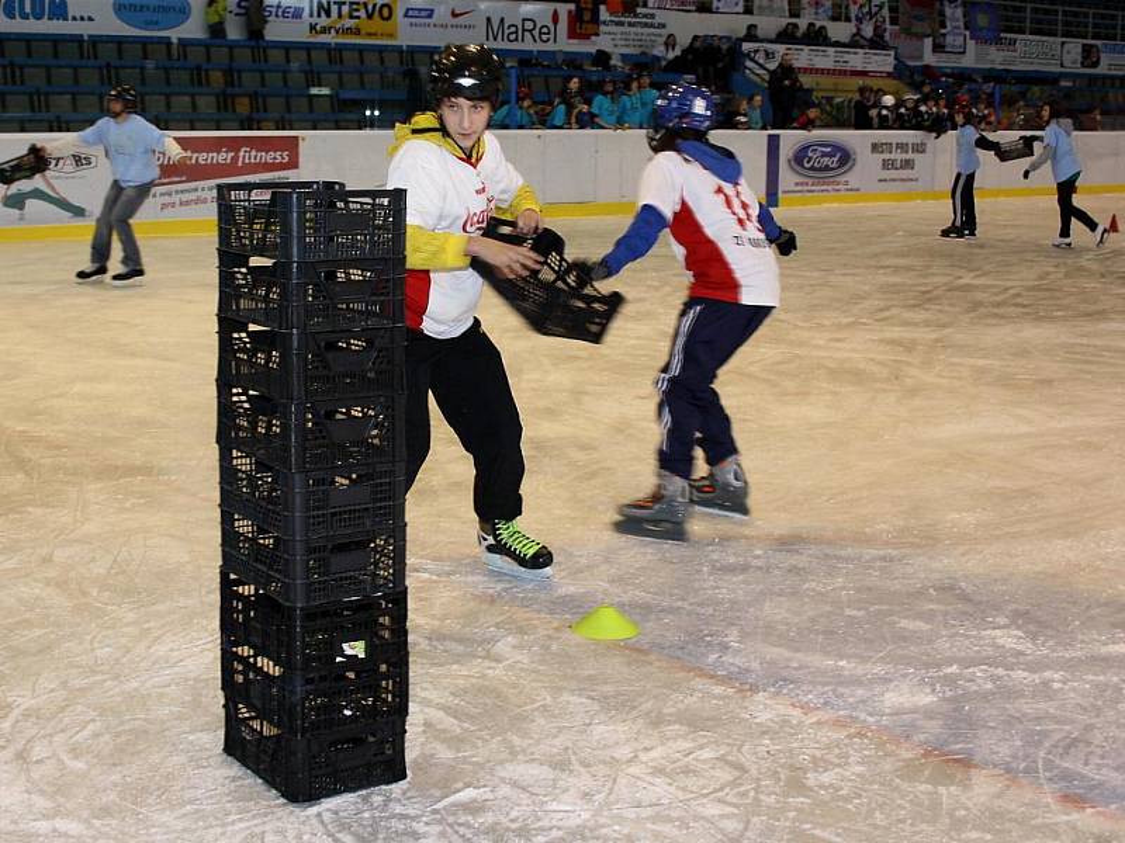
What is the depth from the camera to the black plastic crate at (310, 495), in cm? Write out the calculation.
Edge pixels: (219, 486), (402, 512)
Actual size across the view ≈ 36.9 cm
Size in pixels = √((402 − 219)² + (512 − 486)²) = 185 px
Focal length ≈ 1500 px
Depth = focal length × actual size / size in pixels = 1500 × 36.9 / 185 = 299.2 cm
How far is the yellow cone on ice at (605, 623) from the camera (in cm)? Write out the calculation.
Edge pixels: (571, 627), (638, 627)
Actual size across the view ≈ 18.2 cm
Size in pixels = 638 − 571 = 67 px
Depth = focal length × actual size / size in pixels = 1500 × 18.2 / 67 = 407.5 cm
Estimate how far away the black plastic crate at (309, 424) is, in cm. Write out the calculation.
Edge pixels: (216, 427), (403, 438)
Actual size across the view ≈ 37.2 cm
Size in pixels = √((403 − 216)² + (438 − 427)²) = 187 px
Depth = focal length × actual size / size in pixels = 1500 × 37.2 / 187 = 298.4 cm
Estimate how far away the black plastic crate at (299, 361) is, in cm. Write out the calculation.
Edge pixels: (217, 358), (403, 367)
Actual size across the view ≈ 36.7 cm
Size in pixels = √((403 − 217)² + (367 − 358)²) = 186 px
Depth = focal length × actual size / size in pixels = 1500 × 36.7 / 186 = 296.0 cm
